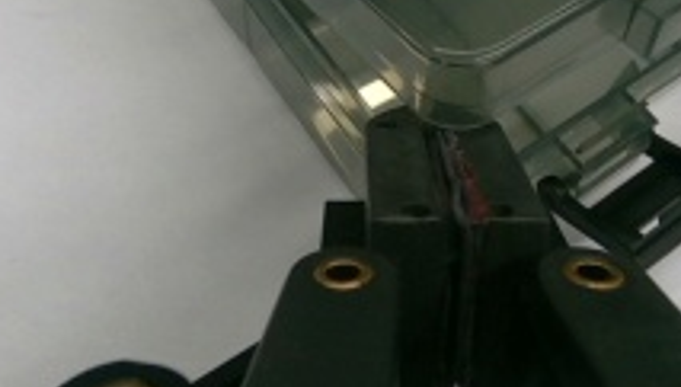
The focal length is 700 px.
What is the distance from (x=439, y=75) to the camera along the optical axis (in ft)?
0.284

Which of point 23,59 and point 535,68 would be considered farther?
point 23,59

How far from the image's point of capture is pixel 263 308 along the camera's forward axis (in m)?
0.144

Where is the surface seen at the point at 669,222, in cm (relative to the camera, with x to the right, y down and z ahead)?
(5.7, 0.5, 11.9)

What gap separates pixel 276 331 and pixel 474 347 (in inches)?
1.06

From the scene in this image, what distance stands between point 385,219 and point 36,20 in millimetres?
127

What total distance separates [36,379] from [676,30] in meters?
0.133

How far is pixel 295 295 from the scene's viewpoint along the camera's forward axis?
6.9cm

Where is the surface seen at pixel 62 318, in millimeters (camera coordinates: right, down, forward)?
(-55, 24, 141)

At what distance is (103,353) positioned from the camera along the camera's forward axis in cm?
13.9

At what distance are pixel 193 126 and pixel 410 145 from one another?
8.0 centimetres

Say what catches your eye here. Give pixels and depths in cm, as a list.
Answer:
- black latch [637,199]: 12.4 cm

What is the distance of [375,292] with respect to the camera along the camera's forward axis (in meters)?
0.070

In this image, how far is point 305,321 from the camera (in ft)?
0.217

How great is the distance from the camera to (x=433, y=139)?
0.095 meters

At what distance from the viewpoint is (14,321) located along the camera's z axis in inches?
5.51

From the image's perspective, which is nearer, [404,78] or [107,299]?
[404,78]

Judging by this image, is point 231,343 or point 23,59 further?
point 23,59
